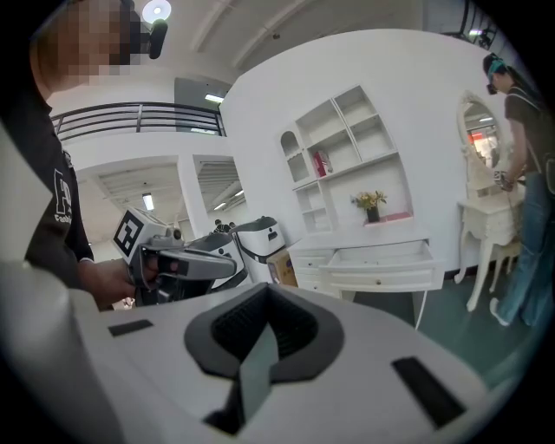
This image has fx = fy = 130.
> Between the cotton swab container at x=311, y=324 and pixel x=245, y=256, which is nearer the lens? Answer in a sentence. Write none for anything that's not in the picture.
none
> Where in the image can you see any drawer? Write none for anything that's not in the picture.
x=381, y=257
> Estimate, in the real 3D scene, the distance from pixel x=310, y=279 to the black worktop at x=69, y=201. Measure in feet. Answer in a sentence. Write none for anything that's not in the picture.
none
